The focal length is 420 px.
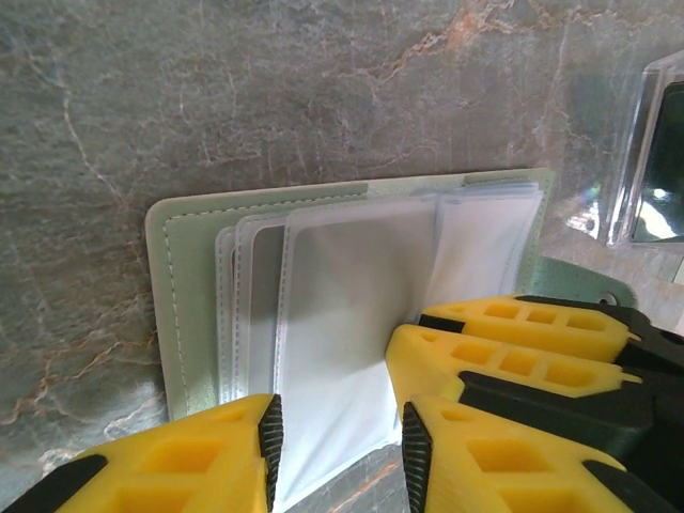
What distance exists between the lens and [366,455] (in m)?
0.165

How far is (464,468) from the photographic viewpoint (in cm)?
6.1

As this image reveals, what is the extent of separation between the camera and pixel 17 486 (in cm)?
8.6

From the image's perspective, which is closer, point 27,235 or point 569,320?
point 27,235

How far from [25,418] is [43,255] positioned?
3.4cm

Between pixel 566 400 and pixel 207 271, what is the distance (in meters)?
0.085

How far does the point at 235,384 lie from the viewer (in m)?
0.112

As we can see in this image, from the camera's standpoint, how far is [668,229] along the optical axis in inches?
9.66

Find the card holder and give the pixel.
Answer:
(184,305)

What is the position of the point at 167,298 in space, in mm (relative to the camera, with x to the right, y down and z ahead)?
(-38, 9, 93)

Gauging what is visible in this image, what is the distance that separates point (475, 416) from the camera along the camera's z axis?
7.8 cm

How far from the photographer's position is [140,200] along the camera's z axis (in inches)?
3.27

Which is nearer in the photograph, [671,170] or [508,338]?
[508,338]

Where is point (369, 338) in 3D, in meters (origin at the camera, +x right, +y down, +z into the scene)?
(0.011, 0.026, 0.137)

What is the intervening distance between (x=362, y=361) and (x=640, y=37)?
0.204m

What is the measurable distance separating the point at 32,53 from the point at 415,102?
9.0 cm

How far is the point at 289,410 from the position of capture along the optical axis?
12.7 cm

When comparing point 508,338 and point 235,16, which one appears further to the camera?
point 508,338
